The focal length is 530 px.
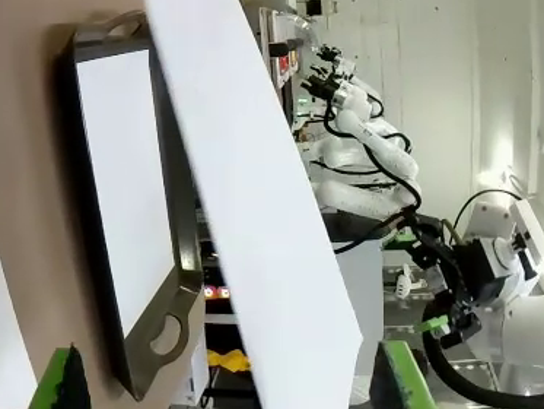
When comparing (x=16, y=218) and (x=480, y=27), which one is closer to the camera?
(x=16, y=218)

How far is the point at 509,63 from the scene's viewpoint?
13.855ft

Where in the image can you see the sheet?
(255, 247)

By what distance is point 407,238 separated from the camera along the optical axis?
562 millimetres

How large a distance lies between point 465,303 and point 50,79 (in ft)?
1.627

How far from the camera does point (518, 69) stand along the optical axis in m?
4.013

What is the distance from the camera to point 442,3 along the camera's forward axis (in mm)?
4843

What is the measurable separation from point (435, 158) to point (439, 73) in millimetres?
910

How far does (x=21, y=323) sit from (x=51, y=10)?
0.269 m

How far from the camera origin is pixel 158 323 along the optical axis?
0.649m

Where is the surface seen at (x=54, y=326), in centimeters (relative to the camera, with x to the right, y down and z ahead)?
(-18.6, 10.7, 42.0)

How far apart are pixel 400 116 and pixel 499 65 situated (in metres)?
1.242

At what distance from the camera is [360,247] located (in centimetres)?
239.5

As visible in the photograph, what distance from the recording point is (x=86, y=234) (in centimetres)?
47.1

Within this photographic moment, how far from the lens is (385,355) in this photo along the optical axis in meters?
0.133

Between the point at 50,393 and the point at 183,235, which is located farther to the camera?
the point at 183,235

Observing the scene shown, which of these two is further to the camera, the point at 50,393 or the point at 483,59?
the point at 483,59

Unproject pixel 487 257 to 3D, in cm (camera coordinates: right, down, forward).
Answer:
(25.2, 6.2, 57.7)
